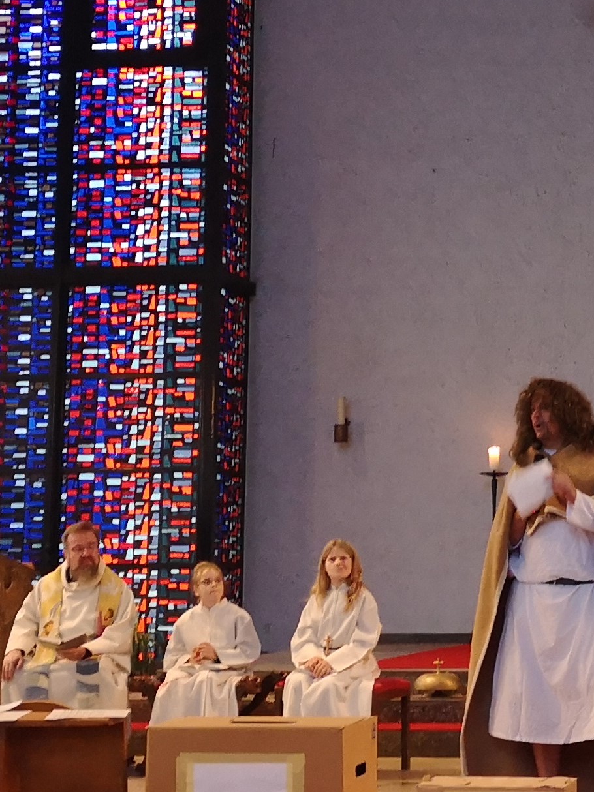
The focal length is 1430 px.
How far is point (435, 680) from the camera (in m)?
7.270
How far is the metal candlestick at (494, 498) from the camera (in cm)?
820.3
